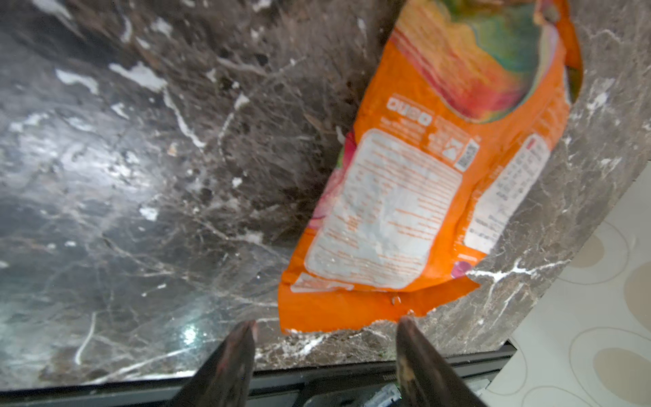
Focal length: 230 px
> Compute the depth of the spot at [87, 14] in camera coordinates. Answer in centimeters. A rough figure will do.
roughly 6 cm
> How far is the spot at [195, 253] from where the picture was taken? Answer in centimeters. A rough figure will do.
roughly 10 cm
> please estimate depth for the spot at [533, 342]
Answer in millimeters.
roughly 364 mm
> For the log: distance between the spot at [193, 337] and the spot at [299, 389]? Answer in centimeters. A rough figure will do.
roughly 10 cm
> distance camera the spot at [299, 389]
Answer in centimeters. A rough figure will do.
roughly 17 cm
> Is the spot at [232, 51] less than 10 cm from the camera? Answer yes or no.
yes
